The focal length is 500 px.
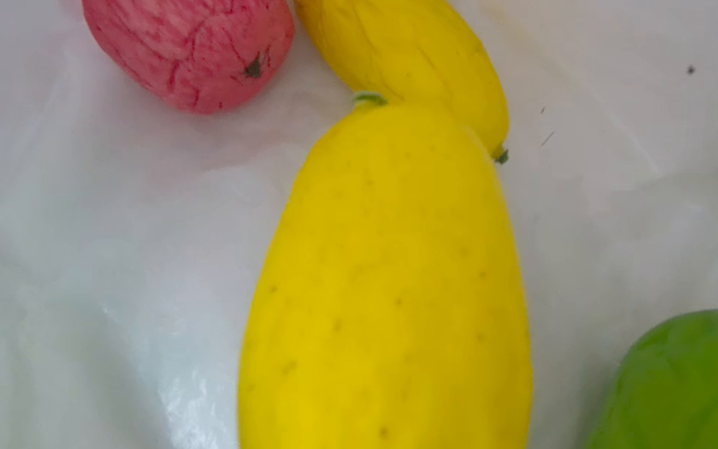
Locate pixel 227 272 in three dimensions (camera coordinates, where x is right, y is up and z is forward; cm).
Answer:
(-4.8, -1.7, 18.7)

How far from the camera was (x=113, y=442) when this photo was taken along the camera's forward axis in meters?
0.167

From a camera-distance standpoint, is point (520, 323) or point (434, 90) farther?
point (434, 90)

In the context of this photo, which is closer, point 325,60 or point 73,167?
point 73,167

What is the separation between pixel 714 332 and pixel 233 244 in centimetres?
16.6

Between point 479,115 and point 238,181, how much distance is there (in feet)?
0.314

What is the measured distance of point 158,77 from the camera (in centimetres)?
17.2

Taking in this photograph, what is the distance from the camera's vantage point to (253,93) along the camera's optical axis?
0.194 meters

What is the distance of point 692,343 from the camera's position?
15.2 cm

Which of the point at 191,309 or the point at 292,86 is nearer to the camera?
the point at 191,309

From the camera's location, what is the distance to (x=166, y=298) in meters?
0.182

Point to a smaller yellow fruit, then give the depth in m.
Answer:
(395, 23), 0.181 m

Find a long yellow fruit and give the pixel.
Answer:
[384, 360]

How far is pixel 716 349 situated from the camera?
0.146 meters

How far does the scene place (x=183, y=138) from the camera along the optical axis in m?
0.202

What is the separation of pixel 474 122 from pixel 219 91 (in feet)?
0.304

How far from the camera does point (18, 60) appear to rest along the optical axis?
0.206 metres

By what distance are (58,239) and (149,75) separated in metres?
0.065

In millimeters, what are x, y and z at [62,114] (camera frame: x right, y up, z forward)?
(-116, 41, 201)
